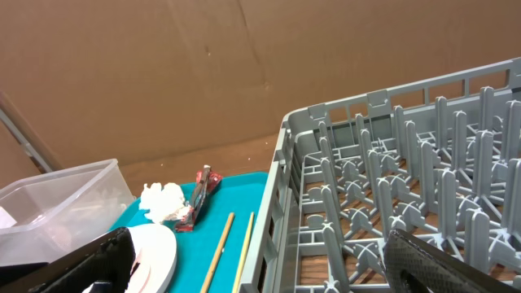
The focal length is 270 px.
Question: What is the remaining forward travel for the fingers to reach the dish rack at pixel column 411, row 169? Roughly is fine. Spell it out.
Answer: Twenty-three centimetres.

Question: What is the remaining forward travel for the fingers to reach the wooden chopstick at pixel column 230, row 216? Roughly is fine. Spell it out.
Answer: Twenty-five centimetres.

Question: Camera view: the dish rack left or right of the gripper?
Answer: Right.

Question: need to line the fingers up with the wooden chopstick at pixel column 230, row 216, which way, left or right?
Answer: Left.

